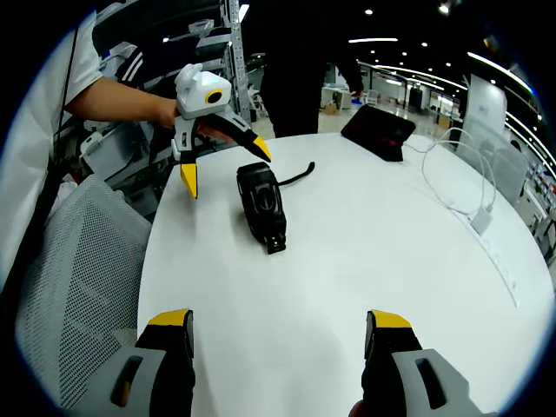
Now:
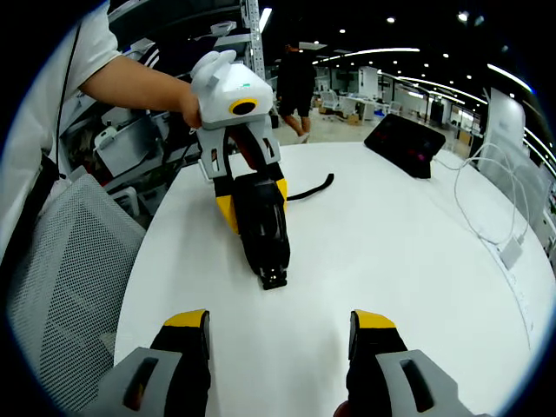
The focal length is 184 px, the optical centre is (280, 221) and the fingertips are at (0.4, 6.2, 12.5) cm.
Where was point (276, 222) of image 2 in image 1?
[275, 199]
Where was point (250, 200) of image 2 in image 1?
[253, 183]
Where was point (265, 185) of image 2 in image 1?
[264, 171]
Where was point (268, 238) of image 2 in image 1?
[270, 212]
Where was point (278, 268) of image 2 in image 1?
[278, 235]
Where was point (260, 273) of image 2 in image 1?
[264, 241]
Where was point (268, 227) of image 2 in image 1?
[269, 203]
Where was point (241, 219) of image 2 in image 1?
[246, 199]
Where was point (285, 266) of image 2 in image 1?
[283, 233]
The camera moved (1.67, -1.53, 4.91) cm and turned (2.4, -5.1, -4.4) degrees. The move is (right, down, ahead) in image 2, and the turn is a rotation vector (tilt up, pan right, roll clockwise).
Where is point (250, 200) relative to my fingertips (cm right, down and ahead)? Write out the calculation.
Same point in image 1: (253, 183)
Lens distortion: small
Corrected for the turn = (253, 183) rotated by (-2.4, 5.1, 4.4) degrees = (272, 190)
Shift in x = 272 - 250 = 22 px
Pixels from centre = 272 - 280 = -8 px
Depth = (focal length * move right - pixels from centre * move ahead) / shift = (184 * 1.67 - (-8) * 4.91) / 22 = (307.28 - (-39.28)) / 22 = 346.56 / 22 = 15.8 cm
Right of the camera = (x - centre x) * depth / focal length = (250 - 280) * 15.8 / 184 = -2.6 cm
Down from the camera = (y - centre y) * depth / focal length = (200 - 221) * 15.8 / 184 = -1.8 cm
From the fingertips = (right, down, depth) - fingertips = (-2.6, -1.8, 15.8) - (0.4, 6.2, 12.5) = (-3.0, -8.0, 3.3) cm
Between the fingers? no
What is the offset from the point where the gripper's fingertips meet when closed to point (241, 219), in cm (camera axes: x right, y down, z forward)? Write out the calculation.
Same point in image 1: (246, 199)
Lens distortion: small
Corrected for the turn = (246, 199) rotated by (-2.4, 5.1, 4.4) degrees = (264, 205)
Shift in x = 264 - 241 = 23 px
Pixels from centre = 264 - 280 = -16 px
Depth = (focal length * move right - pixels from centre * move ahead) / shift = (184 * 1.67 - (-16) * 4.91) / 23 = (307.28 - (-78.56)) / 23 = 385.84 / 23 = 16.8 cm
Right of the camera = (x - centre x) * depth / focal length = (241 - 280) * 16.8 / 184 = -3.6 cm
Down from the camera = (y - centre y) * depth / focal length = (219 - 221) * 16.8 / 184 = -0.2 cm
From the fingertips = (right, down, depth) - fingertips = (-3.6, -0.2, 16.8) - (0.4, 6.2, 12.5) = (-4.0, -6.4, 4.3) cm
Between the fingers? no
